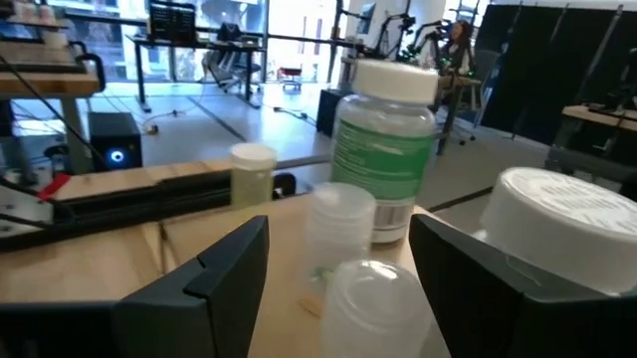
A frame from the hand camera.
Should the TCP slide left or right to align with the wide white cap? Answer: right
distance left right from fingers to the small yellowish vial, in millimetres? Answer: left: 47
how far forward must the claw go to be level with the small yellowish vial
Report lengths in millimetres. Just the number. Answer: 73
